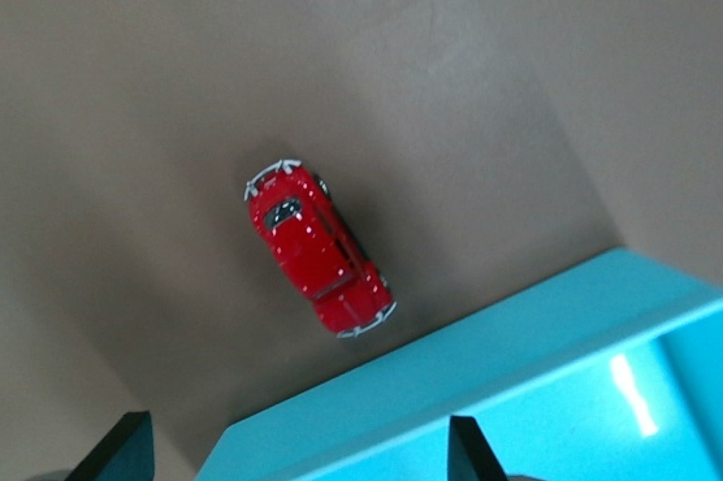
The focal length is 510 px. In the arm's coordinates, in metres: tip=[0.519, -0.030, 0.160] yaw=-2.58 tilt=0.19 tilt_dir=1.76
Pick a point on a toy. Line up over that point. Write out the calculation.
Toy: pixel (314, 246)
Spot straight below the gripper: (332, 286)
Error right in the picture ≈ -0.010 m
Error up in the picture ≈ 0.024 m
Picture right, in the arm's axes = (cos(yaw), sin(yaw)) = (cos(-2.58), sin(-2.58)) = (-0.846, -0.533)
Picture up, in the arm's axes = (-sin(yaw), cos(yaw)) = (0.533, -0.846)
Move = error right × picture right + error up × picture up = -0.010 × (-0.846, -0.533) + 0.024 × (0.533, -0.846) = (0.021, -0.015) m
Target = tip + move = (0.519, -0.030) + (0.021, -0.015) = (0.540, -0.045) m
Distance to move = √(0.021² + (-0.015)²) = 0.026 m
Already lined up (within 0.02 m)? 0.026 ≥ 0.02, so no
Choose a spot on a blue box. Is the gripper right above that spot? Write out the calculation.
Blue box: pixel (602, 378)
Spot straight below the gripper: (332, 286)
Error right in the picture ≈ 0.174 m
Error up in the picture ≈ -0.075 m
Picture right, in the arm's axes = (cos(yaw), sin(yaw)) = (cos(-2.58), sin(-2.58)) = (-0.846, -0.533)
Picture up, in the arm's axes = (-sin(yaw), cos(yaw)) = (0.533, -0.846)
Move = error right × picture right + error up × picture up = 0.174 × (-0.846, -0.533) + (-0.075) × (0.533, -0.846) = (-0.187, -0.029) m
Target = tip + move = (0.519, -0.030) + (-0.187, -0.029) = (0.332, -0.059) m
Distance to move = √((-0.187)² + (-0.029)²) = 0.189 m
Lined up (within 0.02 m)? 0.189 ≥ 0.02, so no
